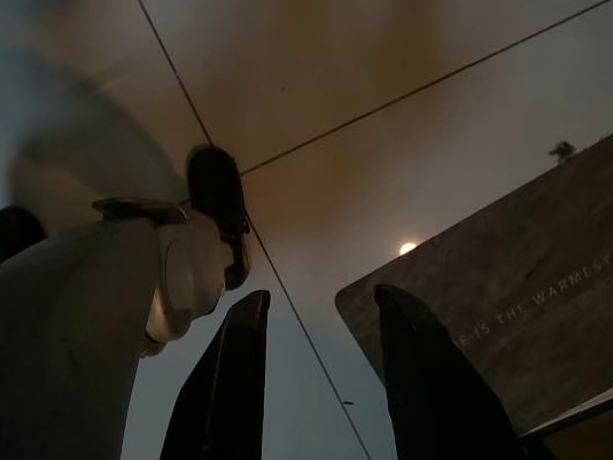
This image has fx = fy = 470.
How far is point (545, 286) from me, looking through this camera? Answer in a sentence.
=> That's 25.8 inches.
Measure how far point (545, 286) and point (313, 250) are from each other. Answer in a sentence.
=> It's about 12.9 inches.
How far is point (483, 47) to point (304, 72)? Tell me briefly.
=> Around 8.6 inches.
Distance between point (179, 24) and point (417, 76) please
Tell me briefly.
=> About 11.3 inches, straight-line.
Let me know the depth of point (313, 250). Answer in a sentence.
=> The camera is 24.2 inches from point (313, 250).
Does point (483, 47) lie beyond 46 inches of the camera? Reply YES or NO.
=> NO.
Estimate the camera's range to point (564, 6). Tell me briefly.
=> Around 22.5 inches.
